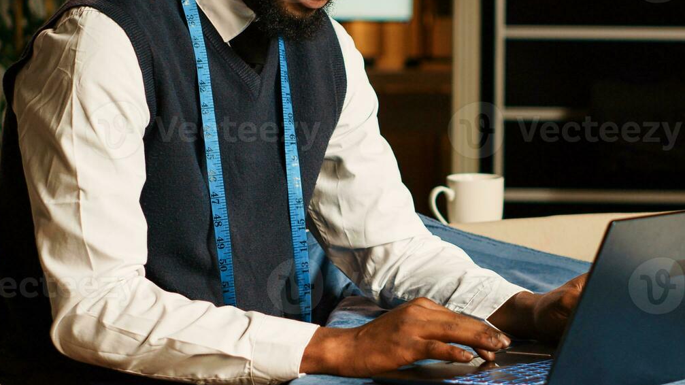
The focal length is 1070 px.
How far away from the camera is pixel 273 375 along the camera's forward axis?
1.17 metres

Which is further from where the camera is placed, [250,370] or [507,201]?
[507,201]

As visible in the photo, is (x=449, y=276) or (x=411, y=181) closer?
(x=449, y=276)

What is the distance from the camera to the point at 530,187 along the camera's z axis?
3.87 metres

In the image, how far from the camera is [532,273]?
1.73 meters

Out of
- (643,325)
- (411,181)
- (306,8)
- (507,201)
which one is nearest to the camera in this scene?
(643,325)

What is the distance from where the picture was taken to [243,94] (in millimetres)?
1479

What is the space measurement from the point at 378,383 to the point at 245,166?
483 millimetres

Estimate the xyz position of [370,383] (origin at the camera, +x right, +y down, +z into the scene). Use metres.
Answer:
(0.03, 0.19, 1.10)

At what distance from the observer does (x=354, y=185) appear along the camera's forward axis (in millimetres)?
1662

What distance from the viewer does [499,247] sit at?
1.81m

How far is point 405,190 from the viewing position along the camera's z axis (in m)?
1.70

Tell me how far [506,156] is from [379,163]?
2230 mm

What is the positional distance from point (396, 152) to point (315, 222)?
4.45 metres

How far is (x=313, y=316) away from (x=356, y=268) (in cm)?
11

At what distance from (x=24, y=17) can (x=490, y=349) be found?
2.26 m

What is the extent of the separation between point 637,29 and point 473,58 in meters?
0.60

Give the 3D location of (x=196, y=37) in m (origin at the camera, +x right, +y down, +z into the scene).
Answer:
(-0.19, -0.21, 1.43)

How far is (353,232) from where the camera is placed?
5.42ft

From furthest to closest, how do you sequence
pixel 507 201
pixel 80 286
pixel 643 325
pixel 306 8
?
pixel 507 201 → pixel 306 8 → pixel 80 286 → pixel 643 325

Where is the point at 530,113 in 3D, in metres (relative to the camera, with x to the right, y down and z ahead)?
(0.68, -0.29, 3.81)

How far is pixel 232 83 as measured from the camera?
4.81ft

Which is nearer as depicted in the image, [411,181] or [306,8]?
[306,8]
